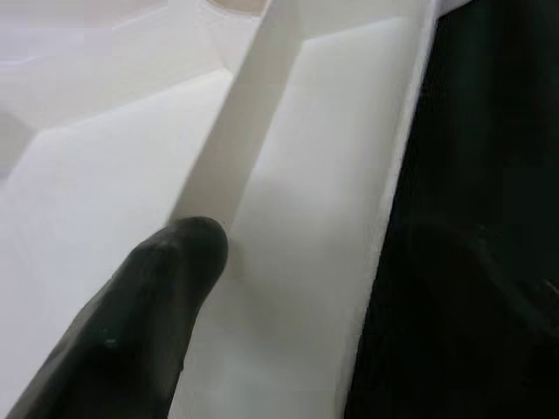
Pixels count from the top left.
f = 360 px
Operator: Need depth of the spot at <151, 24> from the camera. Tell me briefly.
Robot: Maybe 175 mm.
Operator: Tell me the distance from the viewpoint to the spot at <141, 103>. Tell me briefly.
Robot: I'd say 207 mm.
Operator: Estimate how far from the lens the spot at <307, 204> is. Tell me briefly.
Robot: About 123 mm from the camera.
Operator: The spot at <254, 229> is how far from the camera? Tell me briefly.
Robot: Around 124 mm.
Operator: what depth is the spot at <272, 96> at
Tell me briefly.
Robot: Estimated at 152 mm.
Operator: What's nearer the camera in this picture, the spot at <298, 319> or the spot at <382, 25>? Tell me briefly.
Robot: The spot at <298, 319> sits closer.
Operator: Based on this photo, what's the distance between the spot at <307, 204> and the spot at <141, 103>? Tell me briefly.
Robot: 137 mm
